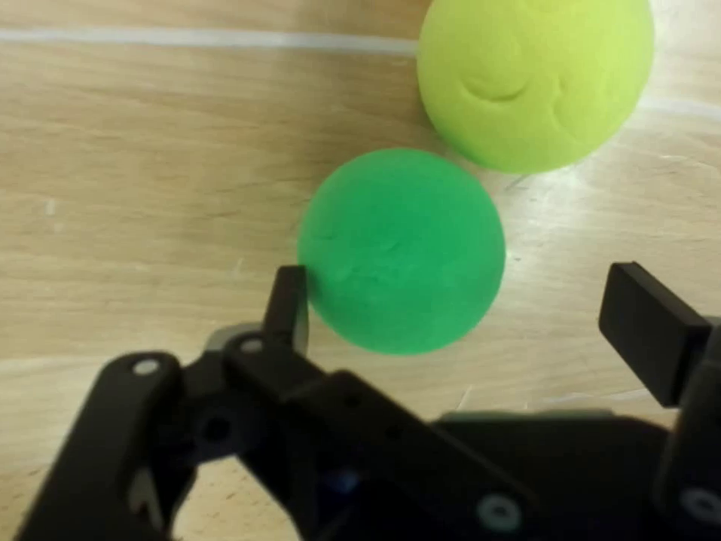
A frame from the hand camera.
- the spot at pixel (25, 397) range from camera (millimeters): 186
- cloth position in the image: no cloth in this image
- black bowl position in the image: not in view
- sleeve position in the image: no sleeve in view
